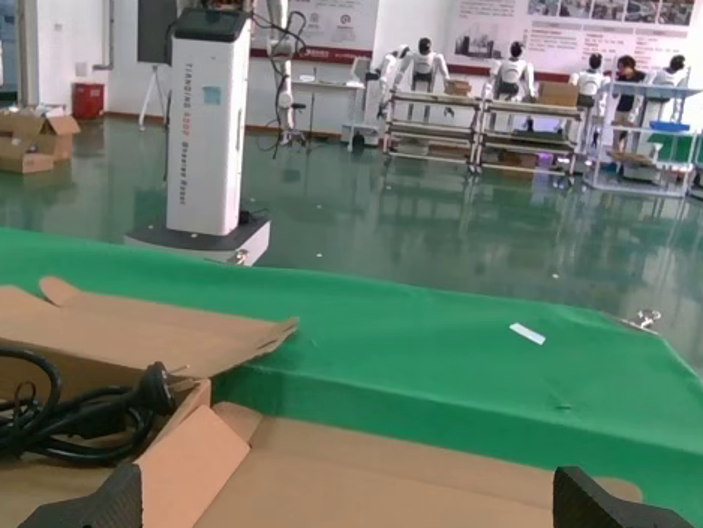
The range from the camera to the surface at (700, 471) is 0.47 meters.
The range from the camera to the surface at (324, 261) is 3.20 meters.
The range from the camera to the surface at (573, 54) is 6.16 meters.
